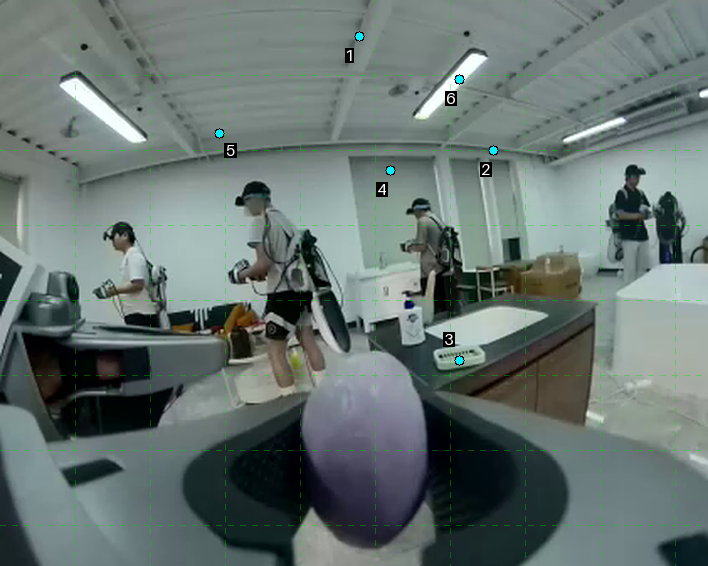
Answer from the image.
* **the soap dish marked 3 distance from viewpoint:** 0.56m
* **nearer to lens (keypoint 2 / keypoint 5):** keypoint 5
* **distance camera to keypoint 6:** 1.75m
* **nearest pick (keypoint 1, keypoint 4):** keypoint 1
